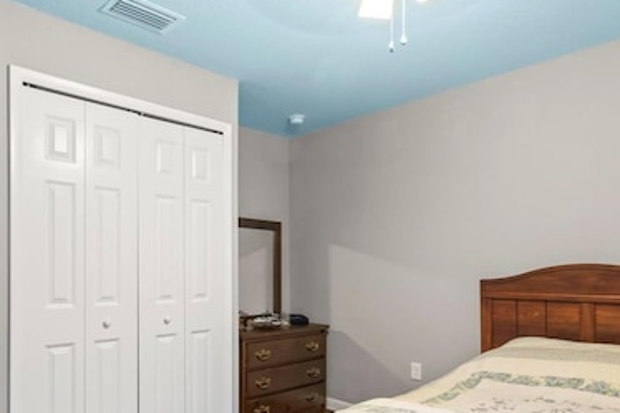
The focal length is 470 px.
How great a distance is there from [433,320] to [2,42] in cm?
303

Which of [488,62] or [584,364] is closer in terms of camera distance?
[584,364]

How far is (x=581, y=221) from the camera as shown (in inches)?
115

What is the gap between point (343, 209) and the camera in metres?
3.95

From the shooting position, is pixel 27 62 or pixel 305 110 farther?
pixel 305 110

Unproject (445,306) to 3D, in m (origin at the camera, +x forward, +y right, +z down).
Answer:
(3.34, 0.89, 0.69)

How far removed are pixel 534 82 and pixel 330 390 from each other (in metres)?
2.60

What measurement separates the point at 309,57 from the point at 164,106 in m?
0.88

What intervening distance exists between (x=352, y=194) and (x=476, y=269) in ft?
3.66

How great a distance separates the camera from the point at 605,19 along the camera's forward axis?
2666mm

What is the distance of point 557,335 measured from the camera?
277 centimetres

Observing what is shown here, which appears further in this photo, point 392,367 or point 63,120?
point 392,367

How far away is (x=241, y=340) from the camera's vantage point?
3.15m

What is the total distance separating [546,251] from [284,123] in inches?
82.9

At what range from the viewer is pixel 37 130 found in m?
2.06

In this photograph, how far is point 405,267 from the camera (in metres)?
3.56

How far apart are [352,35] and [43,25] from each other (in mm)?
1542

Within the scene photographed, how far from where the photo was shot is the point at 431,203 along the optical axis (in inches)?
138

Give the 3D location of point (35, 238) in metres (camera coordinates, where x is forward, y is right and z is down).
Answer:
(1.99, -1.28, 0.14)

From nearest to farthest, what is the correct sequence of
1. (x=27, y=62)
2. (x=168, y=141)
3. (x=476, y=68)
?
(x=27, y=62) → (x=168, y=141) → (x=476, y=68)

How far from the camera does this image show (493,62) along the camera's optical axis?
3098 mm

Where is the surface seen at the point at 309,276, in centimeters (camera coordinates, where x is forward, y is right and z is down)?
(410, -3, 62)

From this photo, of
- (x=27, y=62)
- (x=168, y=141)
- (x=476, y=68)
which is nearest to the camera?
(x=27, y=62)
